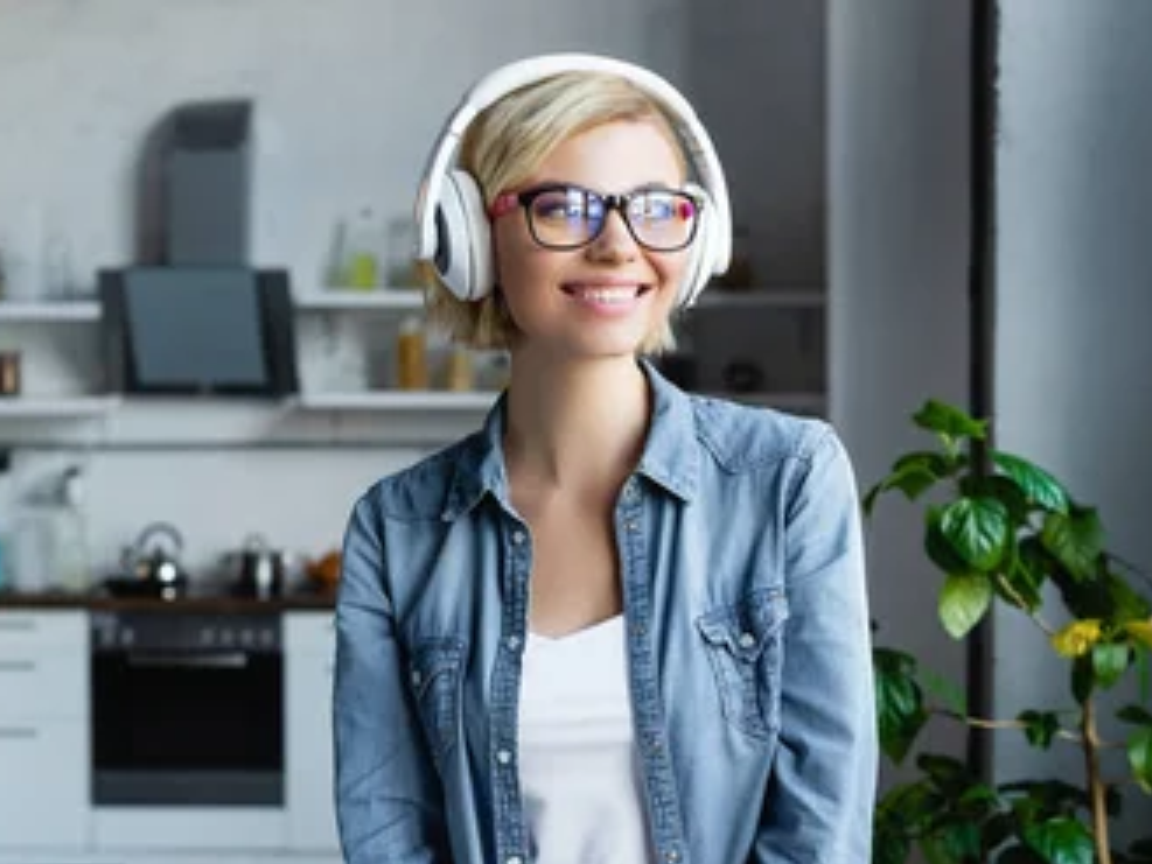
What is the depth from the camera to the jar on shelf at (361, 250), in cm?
804.7
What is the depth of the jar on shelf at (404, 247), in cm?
802.3
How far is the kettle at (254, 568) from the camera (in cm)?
774.2
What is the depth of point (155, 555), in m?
7.896
